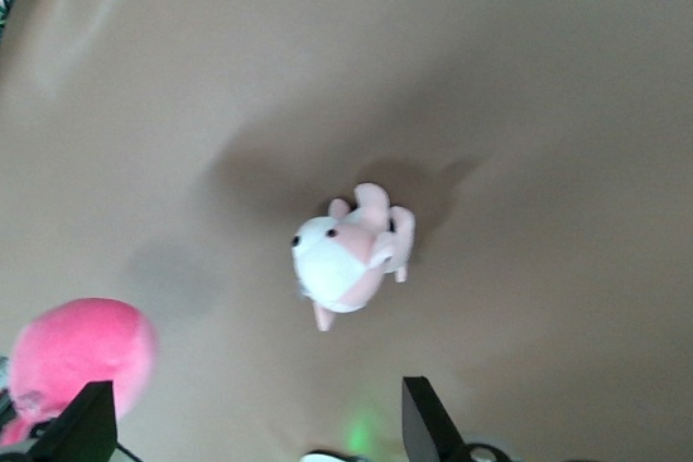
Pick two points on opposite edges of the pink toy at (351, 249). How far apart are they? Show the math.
True size: about 10.4 cm
Opposite edges: (328, 213), (377, 289)
Size in the image = sqrt((377 - 328)^2 + (289 - 213)^2) = 90 px
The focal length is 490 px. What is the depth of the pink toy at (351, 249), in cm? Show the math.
Depth = focal length * true size / size in the image = 490 * 10.4 / 90 = 56.6 cm
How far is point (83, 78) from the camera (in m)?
0.714
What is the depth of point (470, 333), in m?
0.725
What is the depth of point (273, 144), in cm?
66.3
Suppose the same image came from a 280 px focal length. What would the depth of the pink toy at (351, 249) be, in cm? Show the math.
Depth = focal length * true size / size in the image = 280 * 10.4 / 90 = 32.4 cm
